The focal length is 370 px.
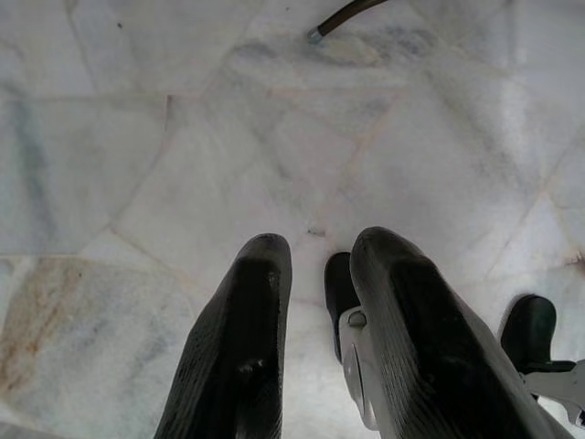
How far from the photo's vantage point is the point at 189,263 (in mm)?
705

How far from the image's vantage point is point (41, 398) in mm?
706

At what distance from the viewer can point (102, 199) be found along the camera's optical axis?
73.0 centimetres

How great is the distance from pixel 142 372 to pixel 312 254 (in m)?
0.389

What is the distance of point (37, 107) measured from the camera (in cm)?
77.7

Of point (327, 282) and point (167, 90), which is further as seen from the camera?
point (167, 90)

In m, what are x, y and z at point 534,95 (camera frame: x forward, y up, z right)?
(0.694, 0.231, 0.444)

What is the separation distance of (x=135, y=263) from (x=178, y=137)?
0.847 feet

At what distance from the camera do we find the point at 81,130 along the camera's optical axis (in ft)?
2.467

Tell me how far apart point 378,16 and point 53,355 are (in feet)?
2.982

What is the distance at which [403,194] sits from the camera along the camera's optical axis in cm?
68.5

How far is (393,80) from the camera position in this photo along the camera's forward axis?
0.709m

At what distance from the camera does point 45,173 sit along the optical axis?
0.748 meters

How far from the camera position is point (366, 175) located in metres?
0.692

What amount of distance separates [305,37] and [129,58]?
36.3cm

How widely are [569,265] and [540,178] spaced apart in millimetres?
162

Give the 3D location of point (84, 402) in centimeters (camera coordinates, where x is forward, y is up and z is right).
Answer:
(69.9, -34.8, -40.1)

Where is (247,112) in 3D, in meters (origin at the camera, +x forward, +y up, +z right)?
(0.722, 0.205, -0.096)

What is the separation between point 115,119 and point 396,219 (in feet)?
1.919
